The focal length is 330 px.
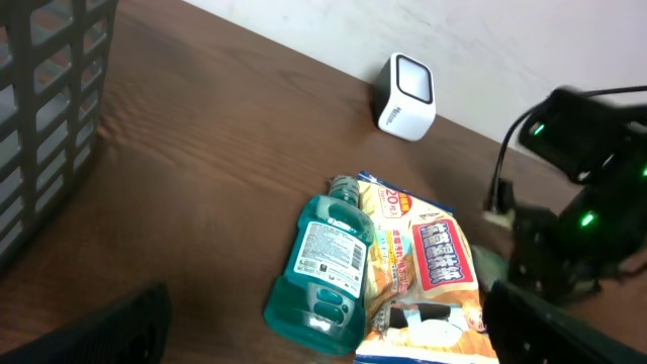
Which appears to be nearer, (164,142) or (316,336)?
(316,336)

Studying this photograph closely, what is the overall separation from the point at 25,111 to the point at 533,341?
19.4 centimetres

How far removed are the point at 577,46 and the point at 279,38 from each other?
20.84 inches

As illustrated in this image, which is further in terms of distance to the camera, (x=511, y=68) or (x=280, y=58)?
(x=511, y=68)

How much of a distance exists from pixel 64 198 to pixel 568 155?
1.314 ft

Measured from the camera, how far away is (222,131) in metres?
0.36

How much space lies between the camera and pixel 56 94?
0.15 metres

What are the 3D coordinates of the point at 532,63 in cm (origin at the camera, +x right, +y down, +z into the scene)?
(38.1, -22.0, 60.0)

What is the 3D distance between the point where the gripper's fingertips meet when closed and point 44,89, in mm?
148

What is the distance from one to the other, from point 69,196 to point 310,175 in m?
0.22

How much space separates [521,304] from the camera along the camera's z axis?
3.04 inches

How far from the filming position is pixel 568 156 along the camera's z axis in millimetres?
275

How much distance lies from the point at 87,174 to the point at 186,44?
0.25 meters

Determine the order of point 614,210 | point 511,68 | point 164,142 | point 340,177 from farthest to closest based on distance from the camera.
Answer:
point 511,68
point 340,177
point 164,142
point 614,210

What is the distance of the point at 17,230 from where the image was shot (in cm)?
18.9

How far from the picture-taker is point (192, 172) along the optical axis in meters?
0.31

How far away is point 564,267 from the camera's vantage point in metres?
0.27

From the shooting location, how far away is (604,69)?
2.010 feet

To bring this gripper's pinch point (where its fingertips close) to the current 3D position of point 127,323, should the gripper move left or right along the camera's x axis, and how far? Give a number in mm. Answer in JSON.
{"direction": "left", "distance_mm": 47}

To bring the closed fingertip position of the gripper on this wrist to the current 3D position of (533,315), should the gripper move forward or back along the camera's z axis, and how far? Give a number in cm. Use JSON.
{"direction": "back", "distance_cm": 2.2}

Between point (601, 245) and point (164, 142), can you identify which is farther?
point (164, 142)

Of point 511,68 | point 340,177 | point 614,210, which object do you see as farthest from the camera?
point 511,68

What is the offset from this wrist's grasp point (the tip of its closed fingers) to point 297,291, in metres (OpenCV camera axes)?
(-0.020, 0.047, 0.147)

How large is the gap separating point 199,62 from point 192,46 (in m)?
0.04

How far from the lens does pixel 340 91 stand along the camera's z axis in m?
0.55

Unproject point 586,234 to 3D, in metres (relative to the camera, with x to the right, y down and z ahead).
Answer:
(0.216, 0.042, 0.268)

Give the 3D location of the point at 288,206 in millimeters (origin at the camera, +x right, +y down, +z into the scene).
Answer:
(-37, 24, 333)
